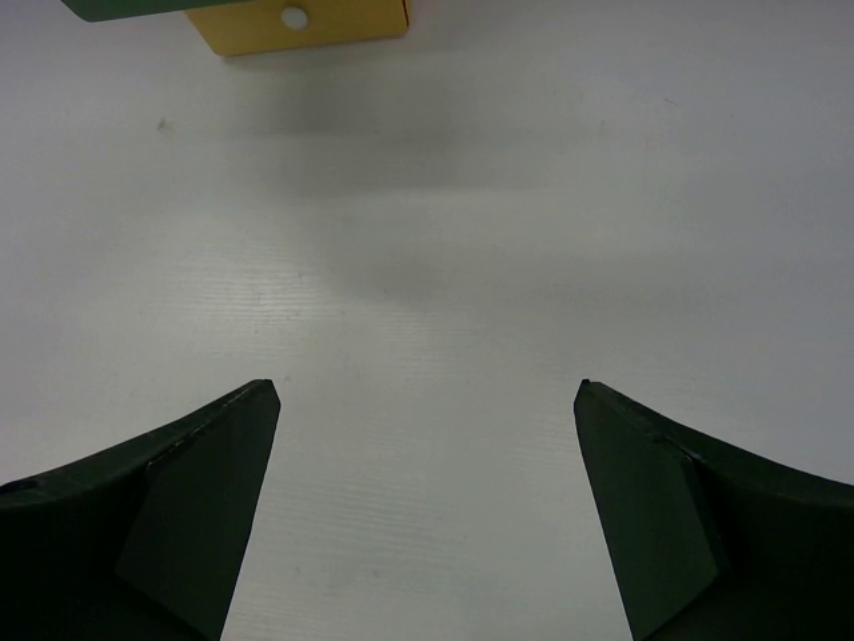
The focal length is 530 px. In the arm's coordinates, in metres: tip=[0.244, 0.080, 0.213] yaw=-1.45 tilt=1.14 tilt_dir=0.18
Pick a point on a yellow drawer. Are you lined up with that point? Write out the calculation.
Yellow drawer: at (347, 24)
Spot straight below the gripper: (473, 437)
Error right in the image ~ -0.095 m
Error up in the image ~ 0.343 m
Image right, in the arm's axes = (cos(yaw), sin(yaw)) = (cos(-1.45), sin(-1.45)) = (0.121, -0.993)
Image up, in the arm's axes = (-sin(yaw), cos(yaw)) = (0.993, 0.121)
Move = error right * image right + error up * image up = -0.095 * (0.121, -0.993) + 0.343 * (0.993, 0.121) = (0.329, 0.136) m
Target = tip + move = (0.244, 0.080) + (0.329, 0.136) = (0.573, 0.216) m
Length of the move = sqrt(0.329**2 + 0.136**2) = 0.356 m
Lined up (within 0.02 m)? 0.356 >= 0.02, so no
